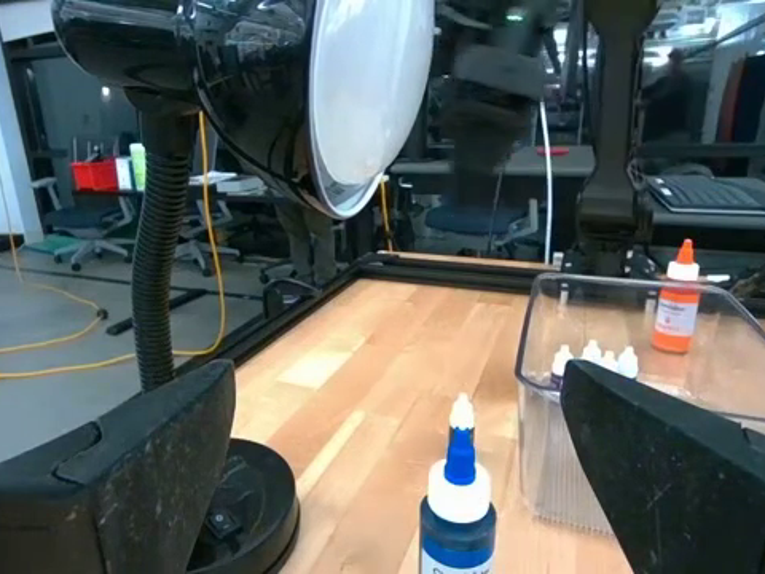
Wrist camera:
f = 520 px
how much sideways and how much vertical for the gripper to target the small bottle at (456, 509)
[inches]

1.2 right, then 4.1 down

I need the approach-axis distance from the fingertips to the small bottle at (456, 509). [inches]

3.0

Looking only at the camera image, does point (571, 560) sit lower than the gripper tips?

yes

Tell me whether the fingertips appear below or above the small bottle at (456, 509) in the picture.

above

